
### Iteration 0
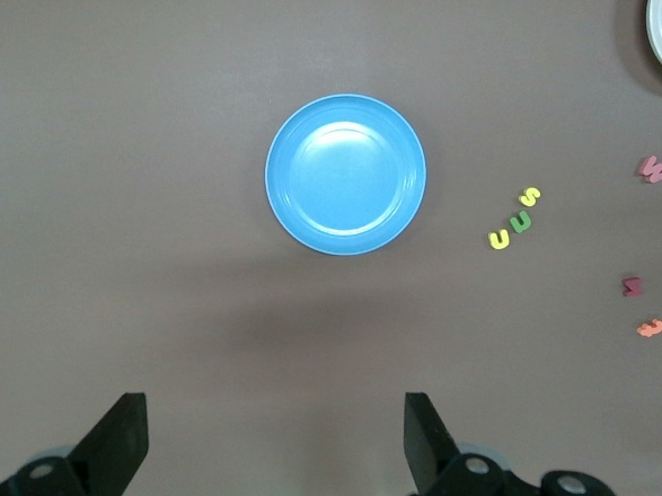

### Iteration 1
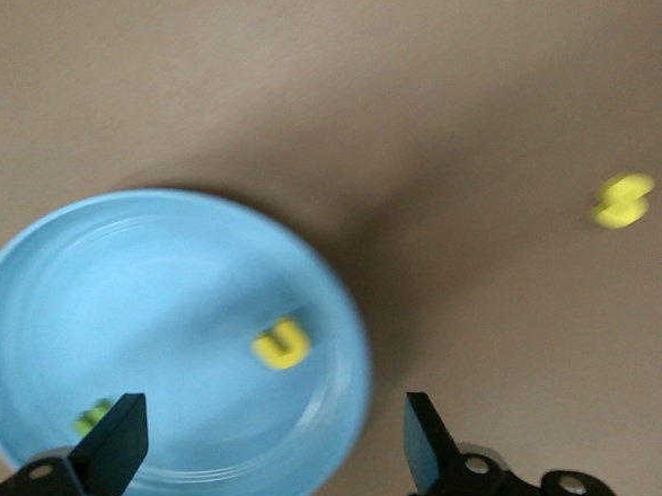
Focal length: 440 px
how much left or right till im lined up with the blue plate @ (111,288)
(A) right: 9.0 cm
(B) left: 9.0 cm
(B)
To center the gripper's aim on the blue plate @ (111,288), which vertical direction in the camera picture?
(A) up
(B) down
(A)
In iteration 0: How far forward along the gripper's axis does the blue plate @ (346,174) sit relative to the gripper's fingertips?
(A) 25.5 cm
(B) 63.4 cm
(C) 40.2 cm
(C)
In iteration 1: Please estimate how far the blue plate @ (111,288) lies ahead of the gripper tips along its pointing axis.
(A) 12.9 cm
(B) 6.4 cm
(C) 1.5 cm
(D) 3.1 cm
(B)
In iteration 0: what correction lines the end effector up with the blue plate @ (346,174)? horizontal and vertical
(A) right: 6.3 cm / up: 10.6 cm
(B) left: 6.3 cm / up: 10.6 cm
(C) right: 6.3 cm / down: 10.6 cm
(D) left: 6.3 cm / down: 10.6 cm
(A)
